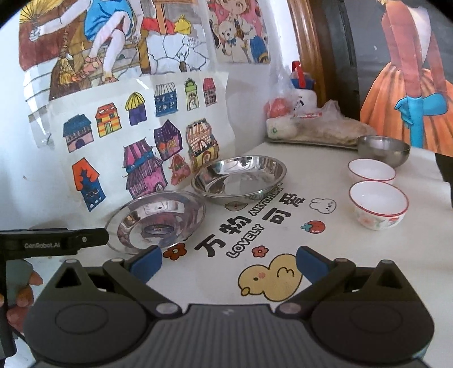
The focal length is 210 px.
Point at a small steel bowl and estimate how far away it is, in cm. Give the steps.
Position in the image: (244, 179)
Edges: (191, 184), (285, 176)
Size in pixels = √((285 − 191)² + (184 − 176)²) = 94 px
Real size ≈ 15.4 cm
Distance from the camera = focal length × real size / size in pixels = 210 × 15.4 / 94 = 34.4 cm
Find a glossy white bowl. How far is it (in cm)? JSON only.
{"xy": [381, 206], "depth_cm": 22.7}
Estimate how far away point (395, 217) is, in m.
0.183
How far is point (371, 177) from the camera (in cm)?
30.3
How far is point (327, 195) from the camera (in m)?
0.307
